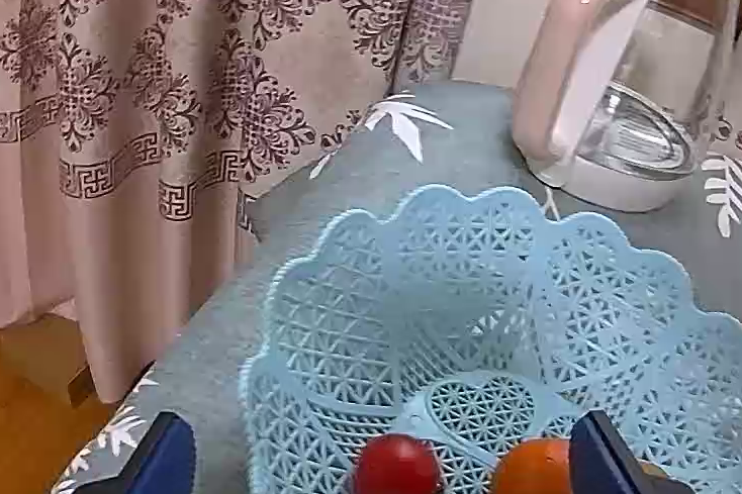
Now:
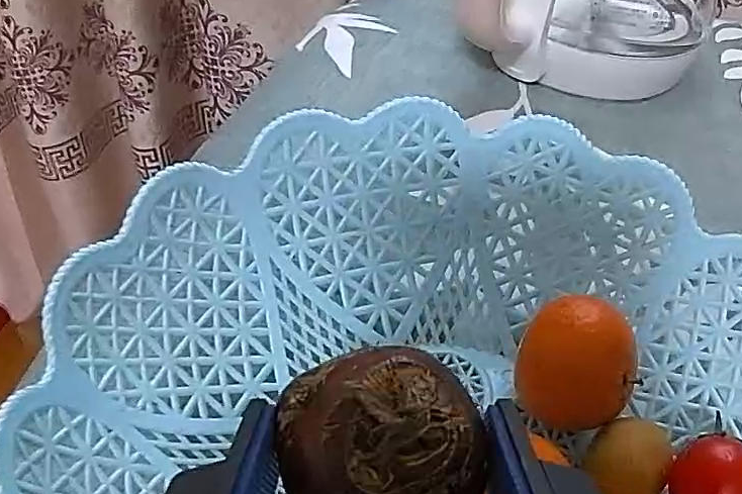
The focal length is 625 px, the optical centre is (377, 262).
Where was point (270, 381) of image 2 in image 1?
[387, 381]
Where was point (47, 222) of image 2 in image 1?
[53, 236]
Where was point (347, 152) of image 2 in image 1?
[459, 220]
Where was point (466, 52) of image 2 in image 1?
[508, 154]
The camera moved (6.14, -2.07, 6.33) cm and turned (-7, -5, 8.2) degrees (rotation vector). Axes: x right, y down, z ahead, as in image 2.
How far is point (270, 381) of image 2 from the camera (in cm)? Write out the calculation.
Match in image 1: (387, 381)
Lens distortion: small
Corrected for the turn = (387, 381) rotated by (7, 5, -8.2) degrees = (452, 298)
Shift in x = 452 - 270 = 182 px
Pixels from centre = 452 - 377 = 75 px
Depth = (focal length * move right - pixels from centre * move ahead) / shift = (625 * 6.14 - 75 * 6.33) / 182 = (3837.5 - 474.75) / 182 = 3362.75 / 182 = 18.5 cm
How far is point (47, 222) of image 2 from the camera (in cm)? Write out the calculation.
Match in image 1: (53, 236)
Lens distortion: too large to triangulate
Estimated depth ~ 91.5 cm
